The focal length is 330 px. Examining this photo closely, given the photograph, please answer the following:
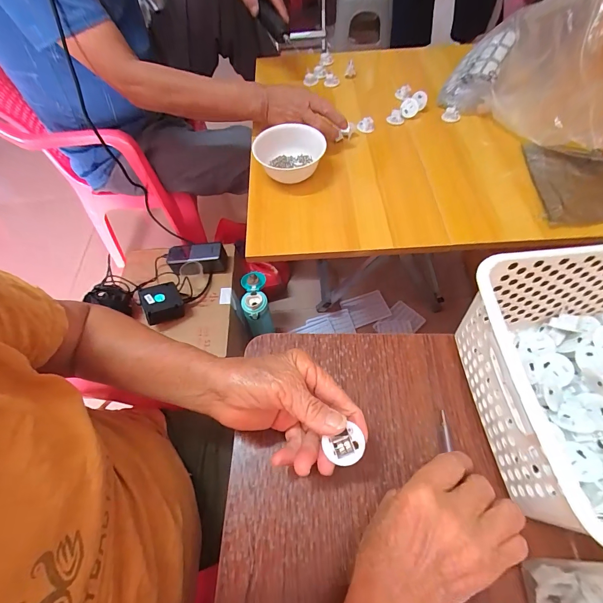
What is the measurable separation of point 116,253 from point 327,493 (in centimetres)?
102.3

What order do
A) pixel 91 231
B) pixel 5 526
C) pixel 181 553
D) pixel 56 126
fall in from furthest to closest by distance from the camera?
pixel 91 231
pixel 56 126
pixel 181 553
pixel 5 526

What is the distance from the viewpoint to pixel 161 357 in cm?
29.5

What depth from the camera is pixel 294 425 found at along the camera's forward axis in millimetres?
290

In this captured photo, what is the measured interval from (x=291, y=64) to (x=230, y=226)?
0.441 metres

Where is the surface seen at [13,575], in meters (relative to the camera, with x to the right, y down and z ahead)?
(-0.161, 0.154, 0.183)

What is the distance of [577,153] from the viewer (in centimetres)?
54.1

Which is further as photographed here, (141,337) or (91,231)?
(91,231)

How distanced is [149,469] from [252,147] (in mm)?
478

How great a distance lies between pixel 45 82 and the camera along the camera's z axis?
24.90 inches

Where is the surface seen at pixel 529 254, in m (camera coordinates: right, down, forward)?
(0.192, -0.040, 0.276)

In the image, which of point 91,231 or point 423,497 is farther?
point 91,231

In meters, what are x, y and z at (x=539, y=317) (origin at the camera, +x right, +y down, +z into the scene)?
(0.257, 0.017, 0.353)

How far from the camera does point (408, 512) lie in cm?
22.0

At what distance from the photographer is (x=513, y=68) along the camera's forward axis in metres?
0.604

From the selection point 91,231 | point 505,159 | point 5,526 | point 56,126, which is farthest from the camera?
point 91,231

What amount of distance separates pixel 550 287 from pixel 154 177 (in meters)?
0.795

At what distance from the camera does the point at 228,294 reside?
0.776 meters

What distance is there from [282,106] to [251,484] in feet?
1.908

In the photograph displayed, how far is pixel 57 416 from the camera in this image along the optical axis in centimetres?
23.5

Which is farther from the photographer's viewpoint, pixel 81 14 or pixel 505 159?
pixel 505 159

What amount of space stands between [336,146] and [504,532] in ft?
1.871

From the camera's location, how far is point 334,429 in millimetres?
249
